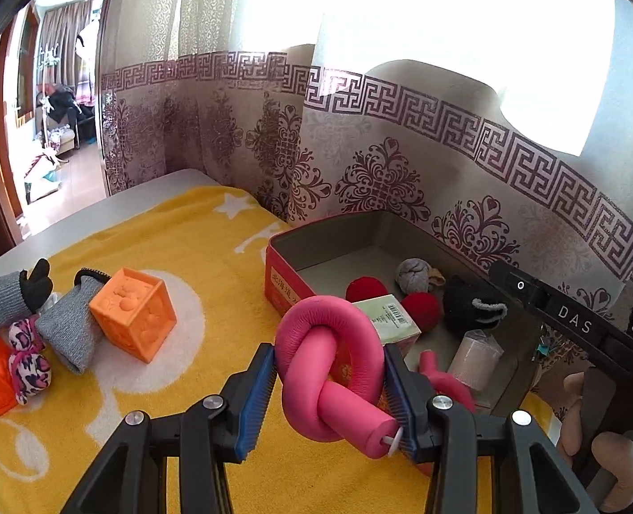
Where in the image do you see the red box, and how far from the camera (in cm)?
(279,277), 23.0 cm

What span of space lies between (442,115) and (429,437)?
30.3 centimetres

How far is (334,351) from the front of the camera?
108 mm

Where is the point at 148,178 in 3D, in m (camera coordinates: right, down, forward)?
(-0.356, -0.173, 0.489)

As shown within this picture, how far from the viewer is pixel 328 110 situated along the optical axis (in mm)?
258

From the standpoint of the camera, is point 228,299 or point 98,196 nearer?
point 228,299

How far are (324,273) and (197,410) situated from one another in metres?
0.242

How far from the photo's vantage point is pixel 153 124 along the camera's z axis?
43.6 cm

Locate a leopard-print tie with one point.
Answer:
(27,361)

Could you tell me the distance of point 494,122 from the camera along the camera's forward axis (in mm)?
199

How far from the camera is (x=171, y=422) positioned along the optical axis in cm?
6.7

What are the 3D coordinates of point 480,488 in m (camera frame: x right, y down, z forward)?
(0.126, 0.176, 0.124)

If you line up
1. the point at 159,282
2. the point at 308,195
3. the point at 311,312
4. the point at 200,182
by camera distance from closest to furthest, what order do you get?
1. the point at 311,312
2. the point at 159,282
3. the point at 308,195
4. the point at 200,182

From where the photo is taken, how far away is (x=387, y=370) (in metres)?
0.096

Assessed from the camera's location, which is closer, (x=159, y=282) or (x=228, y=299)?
(x=159, y=282)

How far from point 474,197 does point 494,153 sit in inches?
2.07

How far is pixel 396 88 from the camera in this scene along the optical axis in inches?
10.61

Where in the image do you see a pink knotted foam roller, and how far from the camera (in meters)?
(310, 322), 0.111 meters

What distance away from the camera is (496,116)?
0.636ft

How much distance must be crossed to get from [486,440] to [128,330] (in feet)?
0.706
